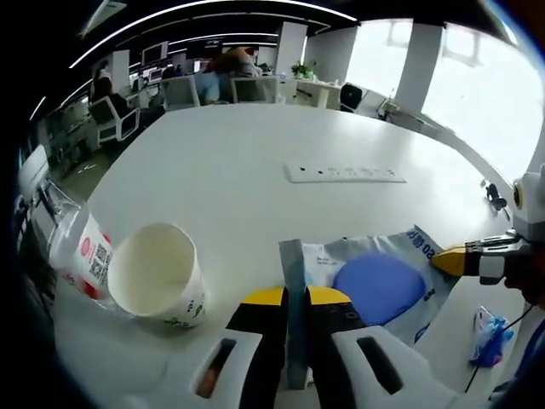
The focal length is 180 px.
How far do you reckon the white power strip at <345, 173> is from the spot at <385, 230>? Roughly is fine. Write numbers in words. fifteen centimetres
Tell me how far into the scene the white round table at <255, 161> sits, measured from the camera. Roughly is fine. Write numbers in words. thirty-three centimetres
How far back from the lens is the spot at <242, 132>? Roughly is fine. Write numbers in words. forty-three centimetres
